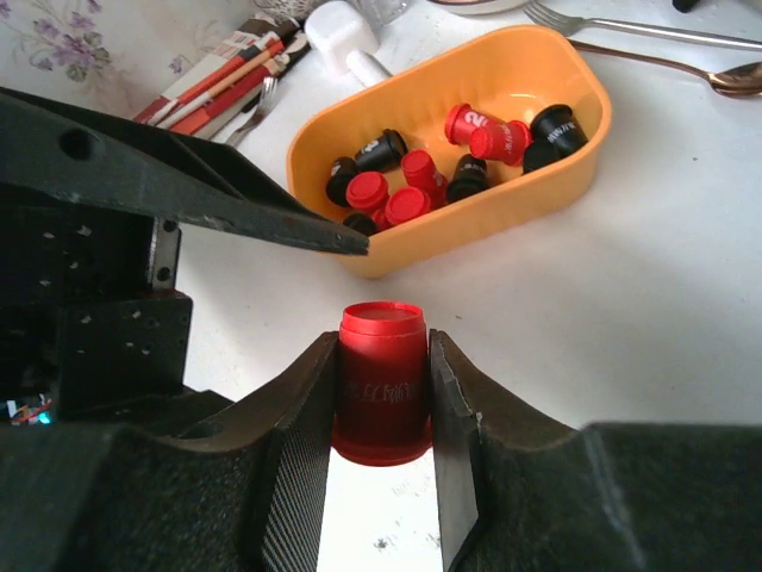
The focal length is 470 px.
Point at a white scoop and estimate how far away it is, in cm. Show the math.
Position in the image: (339, 32)
Opposite edges: (324, 63), (371, 30)
Span in pixels = sqrt((371 - 324)^2 + (63 - 30)^2) = 57 px
Actual span: about 6.4 cm
Distance = focal length * actual span / span in pixels = 470 * 6.4 / 57 = 52.8 cm
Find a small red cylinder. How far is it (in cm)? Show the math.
Position in the image: (382, 429)
Opposite edges: (341, 383), (426, 383)
Span in pixels = 426 - 341 = 85 px
Actual span: about 2.4 cm
Distance = focal length * actual span / span in pixels = 470 * 2.4 / 85 = 13.3 cm
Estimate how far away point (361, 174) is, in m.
0.392
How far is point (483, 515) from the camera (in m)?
0.066
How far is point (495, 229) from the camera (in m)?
0.363
